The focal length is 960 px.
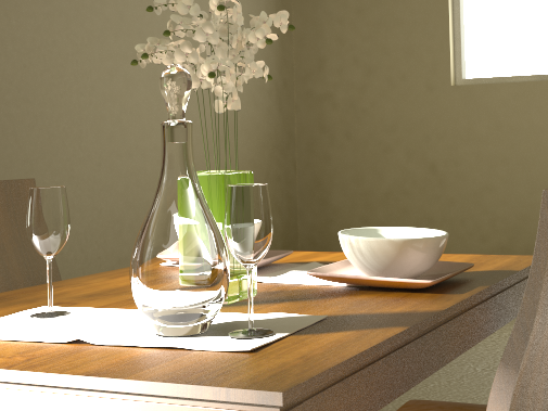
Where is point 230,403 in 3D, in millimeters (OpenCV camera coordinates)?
(-52, 244, 1229)

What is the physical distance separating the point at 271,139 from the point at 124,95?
1.85 metres

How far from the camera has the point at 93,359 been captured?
143 centimetres

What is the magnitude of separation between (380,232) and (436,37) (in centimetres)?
545

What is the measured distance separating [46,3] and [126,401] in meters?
4.46

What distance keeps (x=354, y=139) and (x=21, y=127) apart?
3145 mm

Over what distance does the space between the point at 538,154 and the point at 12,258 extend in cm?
506

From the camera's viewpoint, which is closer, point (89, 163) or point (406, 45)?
point (89, 163)

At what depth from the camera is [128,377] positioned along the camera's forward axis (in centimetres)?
130

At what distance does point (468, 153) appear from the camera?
725 centimetres

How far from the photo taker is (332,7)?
7.73m

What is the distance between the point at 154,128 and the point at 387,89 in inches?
83.5

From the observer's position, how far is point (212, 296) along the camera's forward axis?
152cm

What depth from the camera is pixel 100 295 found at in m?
2.06

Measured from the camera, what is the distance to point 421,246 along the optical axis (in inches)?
75.7

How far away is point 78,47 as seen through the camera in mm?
5653

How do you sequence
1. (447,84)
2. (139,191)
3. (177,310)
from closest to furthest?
(177,310)
(139,191)
(447,84)

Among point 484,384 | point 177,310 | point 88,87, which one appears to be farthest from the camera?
point 88,87

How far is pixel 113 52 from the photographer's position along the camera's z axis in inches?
233

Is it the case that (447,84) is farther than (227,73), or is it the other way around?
(447,84)

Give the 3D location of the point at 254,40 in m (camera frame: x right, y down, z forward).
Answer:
(-0.04, -0.31, 1.82)

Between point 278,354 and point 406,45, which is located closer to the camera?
point 278,354

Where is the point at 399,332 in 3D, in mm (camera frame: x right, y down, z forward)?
(197, 198, 1511)
